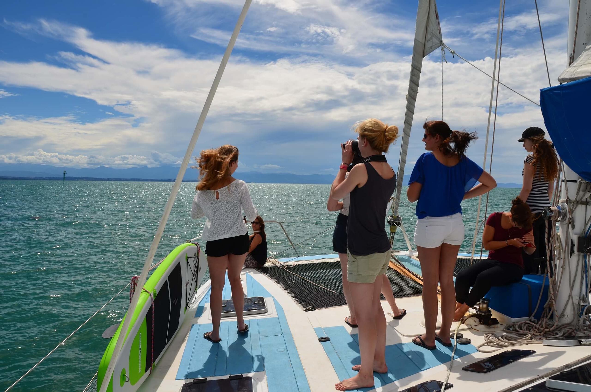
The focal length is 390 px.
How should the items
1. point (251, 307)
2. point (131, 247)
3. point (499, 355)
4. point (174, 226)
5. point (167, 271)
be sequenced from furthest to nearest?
1. point (174, 226)
2. point (131, 247)
3. point (251, 307)
4. point (167, 271)
5. point (499, 355)

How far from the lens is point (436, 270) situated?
2.87m

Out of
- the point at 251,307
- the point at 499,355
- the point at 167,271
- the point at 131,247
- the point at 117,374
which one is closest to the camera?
the point at 117,374

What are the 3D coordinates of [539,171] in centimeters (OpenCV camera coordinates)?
(226, -23, 357)

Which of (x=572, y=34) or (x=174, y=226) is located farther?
(x=174, y=226)

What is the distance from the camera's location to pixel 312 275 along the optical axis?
17.7ft

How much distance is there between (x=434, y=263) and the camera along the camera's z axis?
285 cm

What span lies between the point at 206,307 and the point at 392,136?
2.73 metres

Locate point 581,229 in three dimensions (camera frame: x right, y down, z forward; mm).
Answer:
(2076, 244, 2799)

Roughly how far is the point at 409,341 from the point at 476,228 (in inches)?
58.2

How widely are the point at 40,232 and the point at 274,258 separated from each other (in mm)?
17874

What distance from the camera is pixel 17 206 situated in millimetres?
36875

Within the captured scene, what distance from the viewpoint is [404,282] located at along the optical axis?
4883 millimetres

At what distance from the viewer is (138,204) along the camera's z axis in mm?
43719

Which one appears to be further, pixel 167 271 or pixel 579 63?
pixel 167 271

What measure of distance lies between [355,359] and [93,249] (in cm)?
1418

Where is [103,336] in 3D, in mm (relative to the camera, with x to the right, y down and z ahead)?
(-1205, 882, 2420)

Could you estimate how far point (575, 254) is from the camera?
9.31ft

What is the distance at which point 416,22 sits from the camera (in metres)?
4.52

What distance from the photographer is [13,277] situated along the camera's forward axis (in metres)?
10.2

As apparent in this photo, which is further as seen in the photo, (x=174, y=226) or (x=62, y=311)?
(x=174, y=226)

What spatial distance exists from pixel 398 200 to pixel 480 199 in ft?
4.41

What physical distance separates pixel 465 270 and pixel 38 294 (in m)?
8.95
